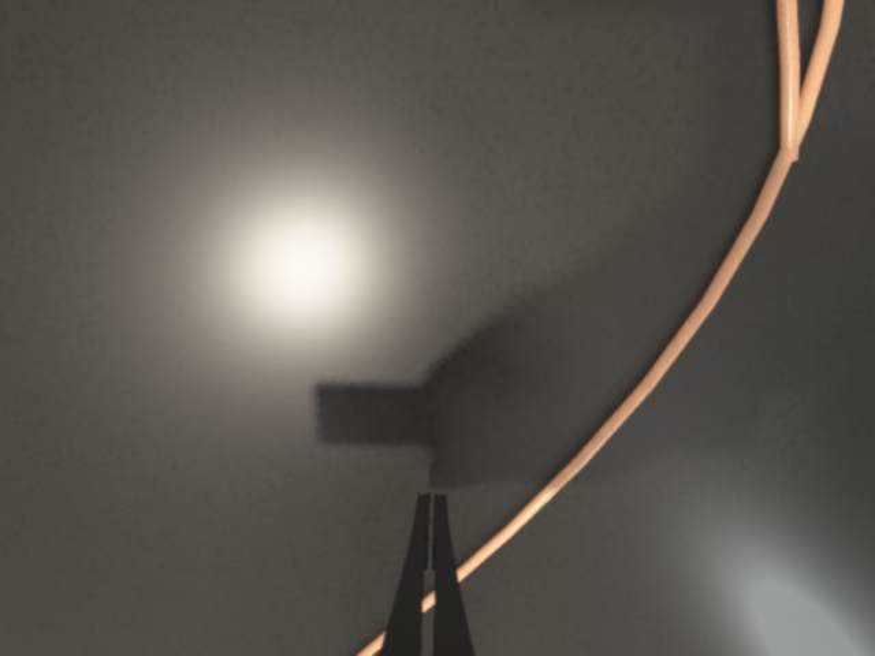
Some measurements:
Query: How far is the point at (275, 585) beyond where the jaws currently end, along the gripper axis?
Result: ~0.4 in.
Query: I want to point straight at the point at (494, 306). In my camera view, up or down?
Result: Up.
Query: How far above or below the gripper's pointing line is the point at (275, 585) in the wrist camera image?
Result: 1.8 in down.
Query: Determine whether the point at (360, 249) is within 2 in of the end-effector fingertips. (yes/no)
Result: No.
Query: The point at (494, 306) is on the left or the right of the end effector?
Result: Right.
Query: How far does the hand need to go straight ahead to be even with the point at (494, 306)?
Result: ~0.3 in.
